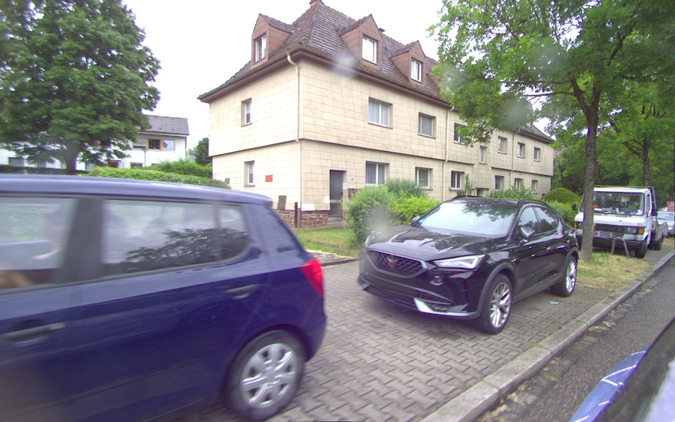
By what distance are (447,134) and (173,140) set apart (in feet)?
103

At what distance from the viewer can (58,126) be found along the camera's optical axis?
69.3ft

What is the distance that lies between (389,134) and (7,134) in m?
23.1

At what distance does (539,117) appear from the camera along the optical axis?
10914 millimetres

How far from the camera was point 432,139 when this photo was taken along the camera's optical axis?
18201mm

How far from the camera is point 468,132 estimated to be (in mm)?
9827

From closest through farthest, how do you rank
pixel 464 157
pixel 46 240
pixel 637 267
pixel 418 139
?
pixel 46 240 → pixel 637 267 → pixel 418 139 → pixel 464 157

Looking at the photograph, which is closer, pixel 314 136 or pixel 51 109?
pixel 314 136

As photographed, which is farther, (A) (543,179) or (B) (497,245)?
(A) (543,179)

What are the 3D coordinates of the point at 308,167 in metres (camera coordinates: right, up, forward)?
(-0.92, 1.40, 12.91)

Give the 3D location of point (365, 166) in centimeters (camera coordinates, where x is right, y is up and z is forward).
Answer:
(139, 168, 1498)

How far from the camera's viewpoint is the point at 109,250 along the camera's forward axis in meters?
2.35

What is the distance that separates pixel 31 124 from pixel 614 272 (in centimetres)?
2887

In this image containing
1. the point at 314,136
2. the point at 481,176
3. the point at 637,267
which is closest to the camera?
the point at 637,267

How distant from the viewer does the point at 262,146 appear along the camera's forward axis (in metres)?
14.8

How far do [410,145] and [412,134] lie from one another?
0.55 metres

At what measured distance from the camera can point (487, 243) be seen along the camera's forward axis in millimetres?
4071

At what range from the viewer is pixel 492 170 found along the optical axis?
76.1 feet

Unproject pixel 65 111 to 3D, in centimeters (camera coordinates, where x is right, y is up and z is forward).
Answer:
(-1581, 545, 2066)

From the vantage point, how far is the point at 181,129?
3936 centimetres

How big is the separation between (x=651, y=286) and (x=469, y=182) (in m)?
14.7

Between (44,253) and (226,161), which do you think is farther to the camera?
(226,161)

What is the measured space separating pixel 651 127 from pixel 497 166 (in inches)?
344
